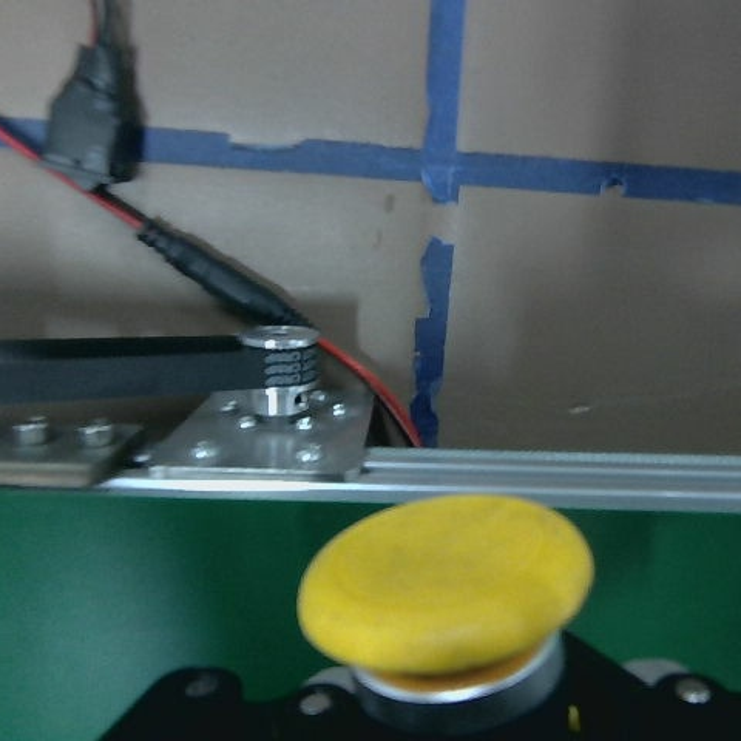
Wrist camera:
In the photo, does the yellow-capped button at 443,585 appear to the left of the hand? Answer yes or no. Yes.
